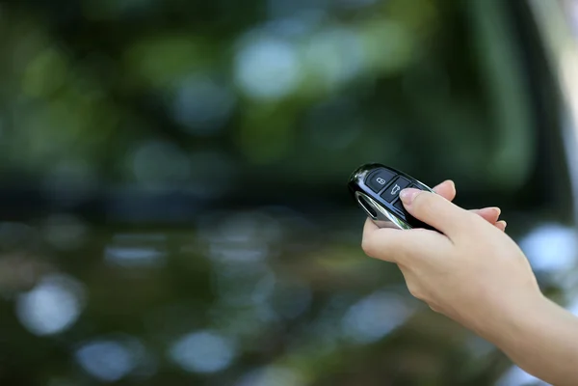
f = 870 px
- Depth reading at the black key fob at <384, 195>? Roughly is fine.
- ~0.45 meters
